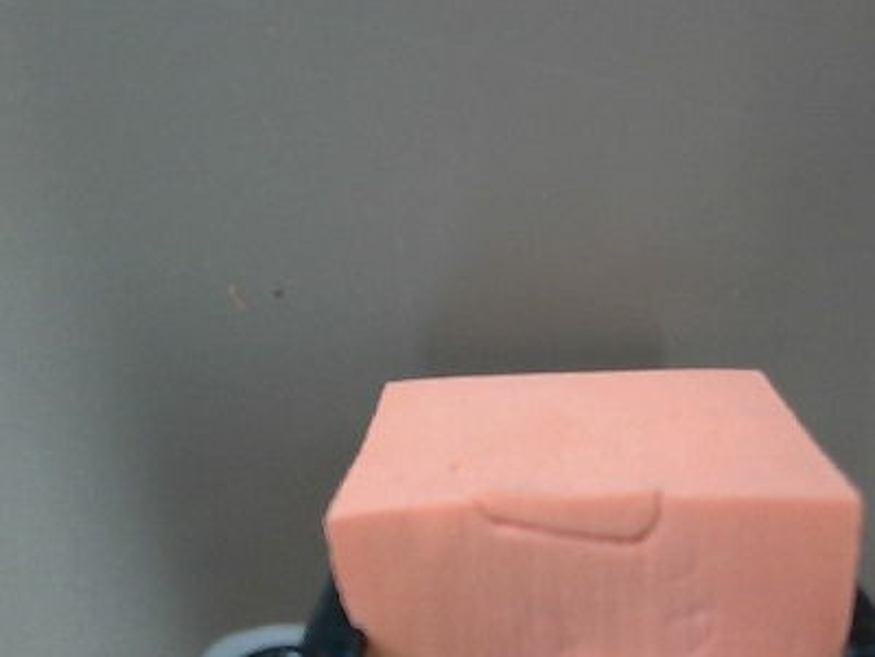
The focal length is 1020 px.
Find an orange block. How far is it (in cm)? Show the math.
Position in the image: (593, 568)
Edge pixels: (348, 612), (849, 612)
Apparent size = 849 − 348 = 501 px
Actual size ≈ 5.5 cm
Distance = focal length × actual size ÷ apparent size = 1020 × 5.5 ÷ 501 = 11.2 cm
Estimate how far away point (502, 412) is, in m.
0.137
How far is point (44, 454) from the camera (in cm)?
19.1
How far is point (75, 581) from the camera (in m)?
0.196
